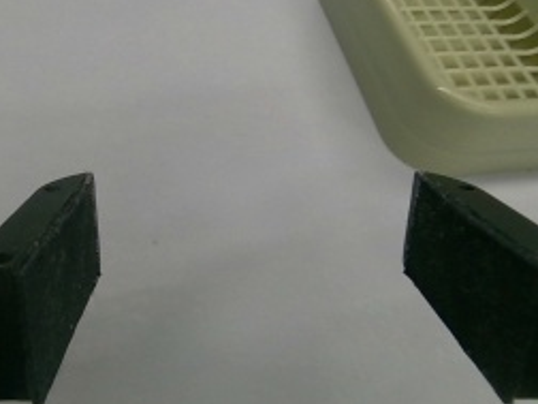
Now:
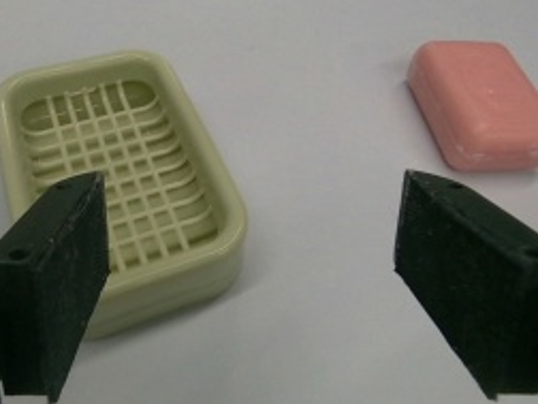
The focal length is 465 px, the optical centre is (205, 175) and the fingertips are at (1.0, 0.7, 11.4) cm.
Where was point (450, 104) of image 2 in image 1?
out of view
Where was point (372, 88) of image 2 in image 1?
out of view
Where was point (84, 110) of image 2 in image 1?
out of view
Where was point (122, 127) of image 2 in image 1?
out of view
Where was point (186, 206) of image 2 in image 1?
out of view
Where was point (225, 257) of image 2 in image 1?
out of view
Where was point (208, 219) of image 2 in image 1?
out of view
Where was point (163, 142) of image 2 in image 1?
[501, 12]
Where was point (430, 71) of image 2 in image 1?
out of view
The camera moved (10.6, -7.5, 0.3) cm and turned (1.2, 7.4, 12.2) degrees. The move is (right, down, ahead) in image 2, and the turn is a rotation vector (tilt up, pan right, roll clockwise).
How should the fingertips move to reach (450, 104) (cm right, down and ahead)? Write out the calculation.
Same point in image 1: out of view, so can't triangulate
Depth ≈ 23.5 cm
Right of the camera = (x - centre x) × depth / focal length = (450 - 205) × 23.5 / 465 = 12.4 cm
Down from the camera = (y - centre y) × depth / focal length = (104 - 175) × 23.5 / 465 = -3.6 cm
Offset = (right, down, depth) - fingertips = (12.4, -3.6, 23.5) - (1.0, 0.7, 11.4) = (11.4, -4.3, 12.1) cm
Would closing now pinch that exact spot? no
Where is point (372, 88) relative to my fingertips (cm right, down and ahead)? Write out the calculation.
Same point in image 1: out of view, so can't triangulate
Depth ≈ 27.3 cm
Right of the camera = (x - centre x) × depth / focal length = (372 - 205) × 27.3 / 465 = 9.8 cm
Down from the camera = (y - centre y) × depth / focal length = (88 - 175) × 27.3 / 465 = -5.1 cm
Offset = (right, down, depth) - fingertips = (9.8, -5.1, 27.3) - (1.0, 0.7, 11.4) = (8.8, -5.8, 15.9) cm
Would closing now pinch that exact spot? no
